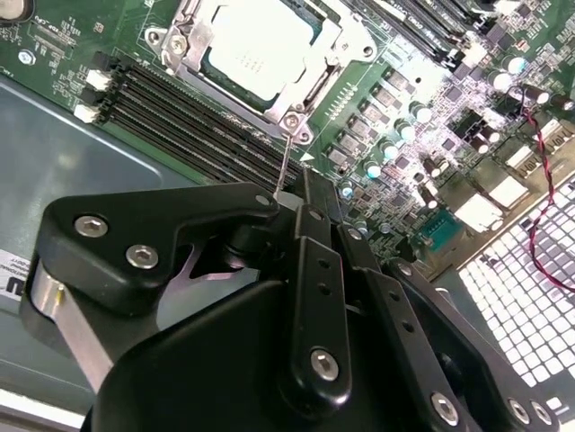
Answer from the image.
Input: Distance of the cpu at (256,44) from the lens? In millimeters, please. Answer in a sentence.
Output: The distance from the camera to the cpu at (256,44) is 175mm.
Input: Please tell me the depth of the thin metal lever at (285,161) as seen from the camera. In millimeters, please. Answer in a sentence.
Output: The distance between the lens and the thin metal lever at (285,161) is 208mm.
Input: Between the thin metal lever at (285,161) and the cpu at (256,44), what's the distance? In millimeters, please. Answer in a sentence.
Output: distance from the thin metal lever at (285,161) to the cpu at (256,44) is roughly 64mm
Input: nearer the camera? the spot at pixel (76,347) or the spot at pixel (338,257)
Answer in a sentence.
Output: Looking at the spot at pixel (76,347) and the spot at pixel (338,257), the camera sits closer to the spot at pixel (76,347).
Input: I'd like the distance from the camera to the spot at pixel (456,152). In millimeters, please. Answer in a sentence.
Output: The range from the camera to the spot at pixel (456,152) is 212mm.
